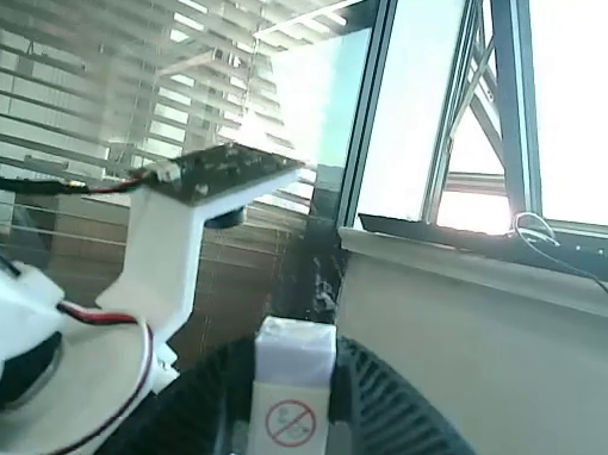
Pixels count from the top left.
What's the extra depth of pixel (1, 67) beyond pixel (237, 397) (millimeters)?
roughly 464 mm
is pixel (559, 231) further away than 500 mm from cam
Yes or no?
yes
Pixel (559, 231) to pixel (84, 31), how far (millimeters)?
roughly 745 mm
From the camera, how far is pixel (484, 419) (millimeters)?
roughly 555 mm
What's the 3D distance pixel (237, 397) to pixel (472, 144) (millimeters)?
roughly 955 mm
